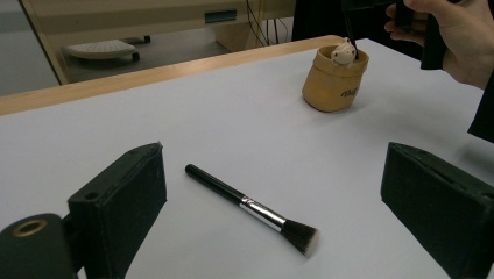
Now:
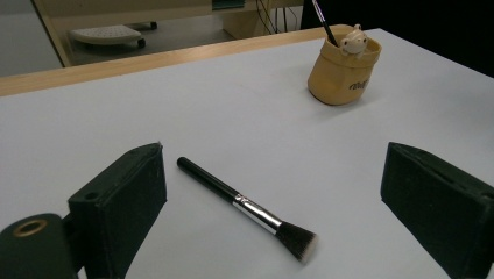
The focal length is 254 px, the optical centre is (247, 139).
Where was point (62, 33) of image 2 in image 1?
[57, 49]
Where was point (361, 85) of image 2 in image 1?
[352, 92]
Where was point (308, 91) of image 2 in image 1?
[303, 99]
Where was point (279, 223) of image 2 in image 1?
[283, 221]
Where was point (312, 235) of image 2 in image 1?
[314, 230]
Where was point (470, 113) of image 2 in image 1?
[452, 115]
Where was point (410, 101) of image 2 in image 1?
[398, 106]
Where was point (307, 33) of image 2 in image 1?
[298, 44]
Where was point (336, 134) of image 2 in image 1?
[331, 138]
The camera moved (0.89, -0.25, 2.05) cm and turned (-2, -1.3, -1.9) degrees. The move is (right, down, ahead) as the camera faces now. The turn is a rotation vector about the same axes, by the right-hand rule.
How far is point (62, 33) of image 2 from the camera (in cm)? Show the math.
Match in image 1: (57, 49)
Lens distortion: small
Corrected for the turn = (57, 49) rotated by (2, 1.3, 1.9) degrees = (67, 34)
Shift in x = 67 − 62 = 5 px, too small to triangulate
Estimated depth ≈ 117.5 cm
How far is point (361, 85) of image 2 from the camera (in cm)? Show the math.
Match in image 1: (352, 92)
Lens distortion: small
Corrected for the turn = (352, 92) rotated by (2, 1.3, 1.9) degrees = (361, 86)
Shift in y = 86 − 85 = 1 px, too small to triangulate
Estimated depth ≈ 34.3 cm
